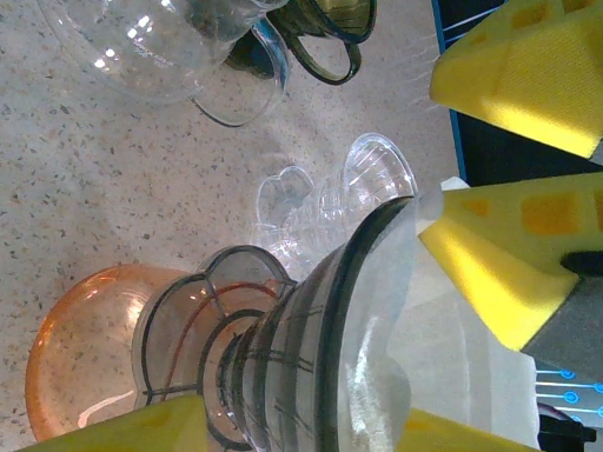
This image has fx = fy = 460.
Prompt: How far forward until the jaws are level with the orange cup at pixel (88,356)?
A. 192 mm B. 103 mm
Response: B

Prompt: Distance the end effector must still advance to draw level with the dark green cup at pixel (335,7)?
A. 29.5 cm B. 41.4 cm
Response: A

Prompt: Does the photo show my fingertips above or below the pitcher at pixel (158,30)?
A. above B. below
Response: B

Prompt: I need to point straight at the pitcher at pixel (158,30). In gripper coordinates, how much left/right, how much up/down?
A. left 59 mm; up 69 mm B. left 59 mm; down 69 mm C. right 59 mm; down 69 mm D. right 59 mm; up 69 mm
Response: A

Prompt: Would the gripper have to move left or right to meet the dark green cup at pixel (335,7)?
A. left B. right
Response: B

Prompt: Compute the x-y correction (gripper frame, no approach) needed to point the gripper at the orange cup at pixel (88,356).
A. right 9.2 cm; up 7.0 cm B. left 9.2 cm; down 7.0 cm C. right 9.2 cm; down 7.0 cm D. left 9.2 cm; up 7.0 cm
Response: B

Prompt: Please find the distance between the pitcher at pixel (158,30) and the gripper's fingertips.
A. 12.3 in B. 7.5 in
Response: B

